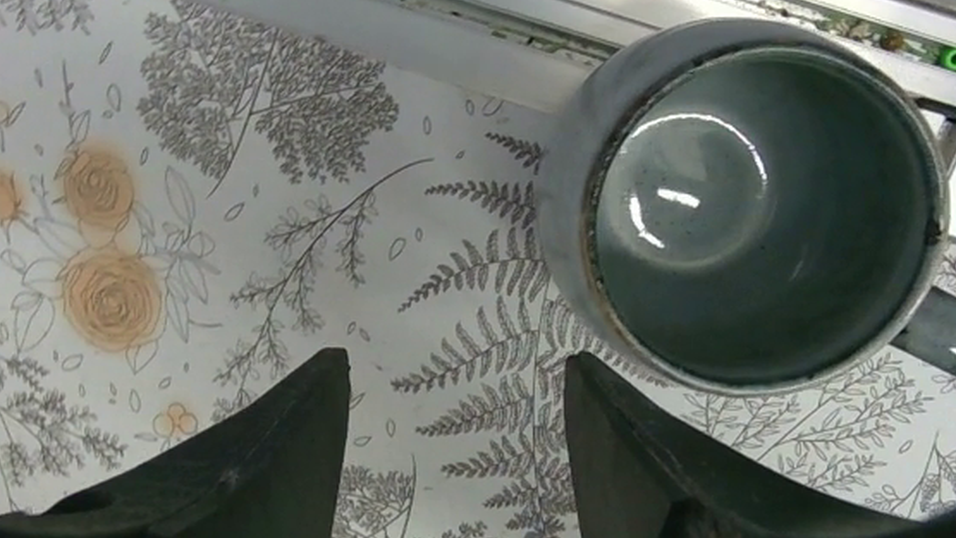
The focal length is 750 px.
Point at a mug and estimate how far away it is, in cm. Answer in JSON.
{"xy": [743, 188], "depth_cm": 23.6}
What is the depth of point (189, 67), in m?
0.252
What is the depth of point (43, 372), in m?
0.282
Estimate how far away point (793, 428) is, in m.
0.262
